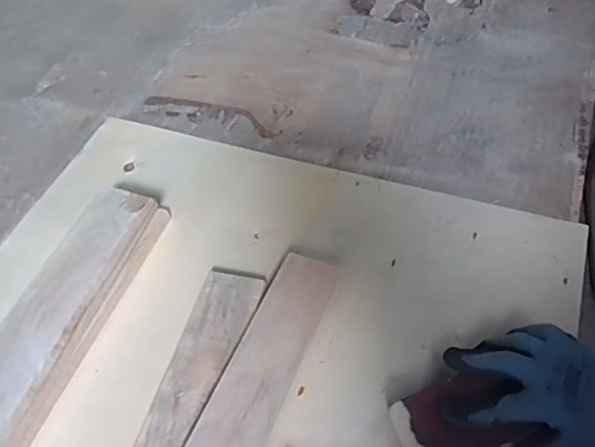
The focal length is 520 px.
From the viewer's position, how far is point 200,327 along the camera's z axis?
1.699 ft

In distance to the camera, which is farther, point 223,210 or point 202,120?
point 202,120

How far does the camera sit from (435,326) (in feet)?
1.647

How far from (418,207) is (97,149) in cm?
40.7

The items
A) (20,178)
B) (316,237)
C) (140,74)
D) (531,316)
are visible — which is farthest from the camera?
(140,74)

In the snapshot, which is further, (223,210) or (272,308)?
(223,210)

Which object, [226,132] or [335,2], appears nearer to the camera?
[226,132]

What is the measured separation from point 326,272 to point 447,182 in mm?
199

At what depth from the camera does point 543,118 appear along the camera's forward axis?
647mm

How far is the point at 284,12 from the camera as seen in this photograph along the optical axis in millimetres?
855

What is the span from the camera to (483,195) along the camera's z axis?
59.3 centimetres

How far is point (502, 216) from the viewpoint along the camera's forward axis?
1.848ft

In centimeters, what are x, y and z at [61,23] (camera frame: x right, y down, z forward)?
(-36.0, -31.0, 90.1)

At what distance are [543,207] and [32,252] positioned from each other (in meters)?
0.567

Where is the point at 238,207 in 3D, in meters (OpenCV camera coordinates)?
(-0.065, -0.018, 0.621)

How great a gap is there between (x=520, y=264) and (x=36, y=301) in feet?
1.539

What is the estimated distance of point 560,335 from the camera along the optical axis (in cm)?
41.9

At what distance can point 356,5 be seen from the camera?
84.4 centimetres

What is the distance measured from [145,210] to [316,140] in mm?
234

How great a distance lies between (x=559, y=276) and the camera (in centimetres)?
50.9

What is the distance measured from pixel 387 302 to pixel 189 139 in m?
0.342

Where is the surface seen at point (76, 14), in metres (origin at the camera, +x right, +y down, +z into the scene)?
(-0.342, -0.329, 0.912)

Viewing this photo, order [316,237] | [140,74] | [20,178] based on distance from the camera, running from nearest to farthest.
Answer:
[316,237] → [20,178] → [140,74]
